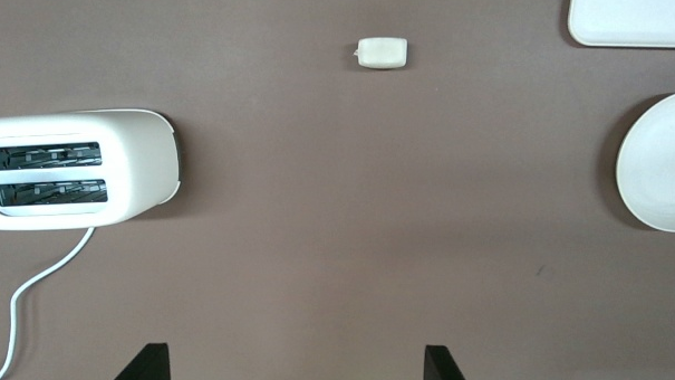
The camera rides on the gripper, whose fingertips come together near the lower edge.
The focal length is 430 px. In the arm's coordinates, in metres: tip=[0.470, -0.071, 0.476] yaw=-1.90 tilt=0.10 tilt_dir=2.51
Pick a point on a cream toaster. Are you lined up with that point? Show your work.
Cream toaster: pixel (70, 169)
Spot straight below the gripper: (325, 191)
Gap right in the picture ≈ -0.285 m
Gap up in the picture ≈ 0.053 m
Picture right, in the arm's axes = (cos(yaw), sin(yaw)) = (cos(-1.90), sin(-1.90)) = (-0.323, -0.946)
Picture up, in the arm's axes = (-sin(yaw), cos(yaw)) = (0.946, -0.323)
Move = gap right · picture right + gap up · picture up = -0.285 · (-0.323, -0.946) + 0.053 · (0.946, -0.323) = (0.142, 0.252) m
Target = tip + move = (0.470, -0.071) + (0.142, 0.252) = (0.612, 0.181) m
Length of the move = √(0.142² + 0.252²) = 0.289 m
Lined up (within 0.02 m)? 0.289 ≥ 0.02, so no
